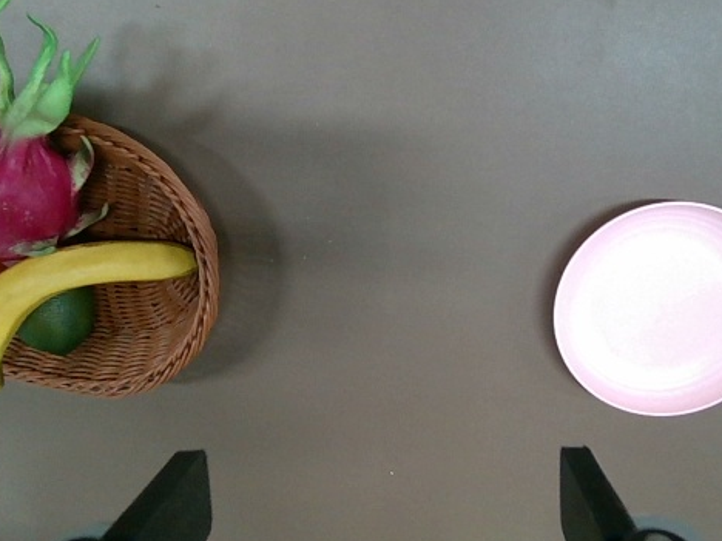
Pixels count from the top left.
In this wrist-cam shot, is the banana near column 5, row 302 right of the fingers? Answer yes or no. no
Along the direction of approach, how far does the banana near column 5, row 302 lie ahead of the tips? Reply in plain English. The approach-axis offset between the TCP and the banana near column 5, row 302 is 0.300 meters.
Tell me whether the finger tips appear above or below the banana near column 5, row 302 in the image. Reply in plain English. The finger tips appear below the banana near column 5, row 302 in the image.
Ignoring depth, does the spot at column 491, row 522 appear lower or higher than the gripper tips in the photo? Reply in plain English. The spot at column 491, row 522 is lower in the photo.
